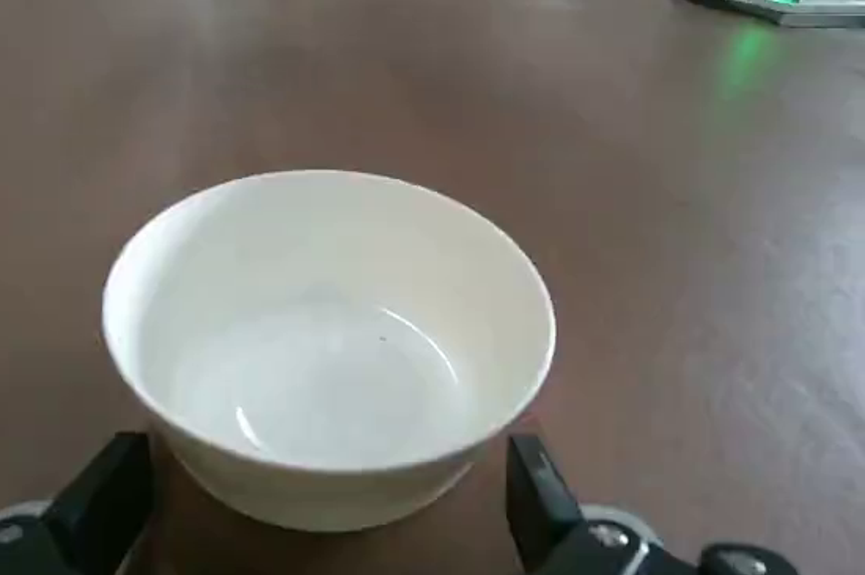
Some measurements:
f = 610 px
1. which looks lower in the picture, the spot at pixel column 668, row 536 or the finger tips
the spot at pixel column 668, row 536
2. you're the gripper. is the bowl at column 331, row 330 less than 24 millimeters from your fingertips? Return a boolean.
false
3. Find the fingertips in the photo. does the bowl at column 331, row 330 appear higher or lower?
higher
